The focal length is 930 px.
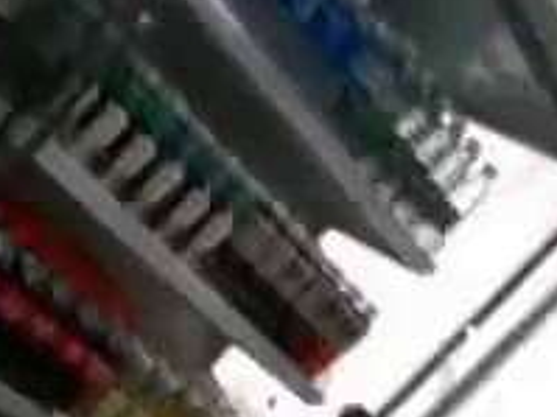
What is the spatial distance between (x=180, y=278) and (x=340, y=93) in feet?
1.451

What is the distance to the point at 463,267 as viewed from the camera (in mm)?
2635

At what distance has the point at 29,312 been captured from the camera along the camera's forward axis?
1.484 m

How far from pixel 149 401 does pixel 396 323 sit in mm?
1050

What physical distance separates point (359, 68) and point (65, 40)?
2.137 feet

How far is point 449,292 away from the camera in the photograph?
2.641m

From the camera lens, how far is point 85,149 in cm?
147.4

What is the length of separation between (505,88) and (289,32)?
0.565m

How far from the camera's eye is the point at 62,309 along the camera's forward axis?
153.3 centimetres

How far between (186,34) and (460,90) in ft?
2.177

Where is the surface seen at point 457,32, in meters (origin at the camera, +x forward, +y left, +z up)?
(1.965, -0.325, 0.331)

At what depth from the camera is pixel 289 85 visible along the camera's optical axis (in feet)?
5.355

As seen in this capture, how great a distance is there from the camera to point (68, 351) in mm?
1540

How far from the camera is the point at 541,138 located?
2.086m

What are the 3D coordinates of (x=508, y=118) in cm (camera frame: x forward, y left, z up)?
(208.4, -44.8, 17.3)

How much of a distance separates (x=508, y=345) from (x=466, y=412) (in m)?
0.232

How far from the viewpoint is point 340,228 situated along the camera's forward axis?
2155 millimetres

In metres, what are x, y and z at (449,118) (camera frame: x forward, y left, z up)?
(1.954, -0.313, 0.166)
